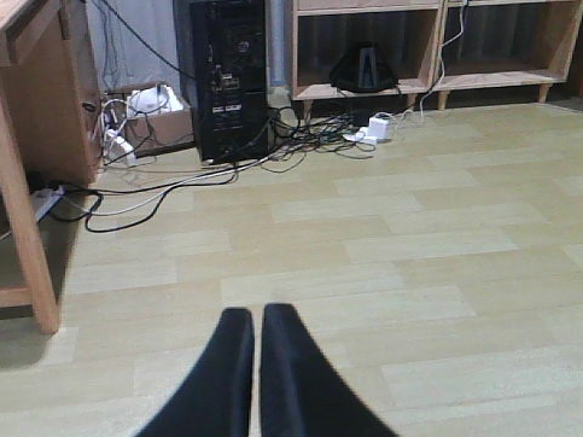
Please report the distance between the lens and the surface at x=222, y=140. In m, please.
2.107 metres
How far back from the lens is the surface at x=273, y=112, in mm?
2525 millimetres
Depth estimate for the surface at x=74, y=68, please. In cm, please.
184.1 centimetres
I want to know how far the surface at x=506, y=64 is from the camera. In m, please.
2.736 metres
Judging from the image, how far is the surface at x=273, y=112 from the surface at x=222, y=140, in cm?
48.3 centimetres
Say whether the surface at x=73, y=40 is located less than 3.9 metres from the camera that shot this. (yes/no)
Yes
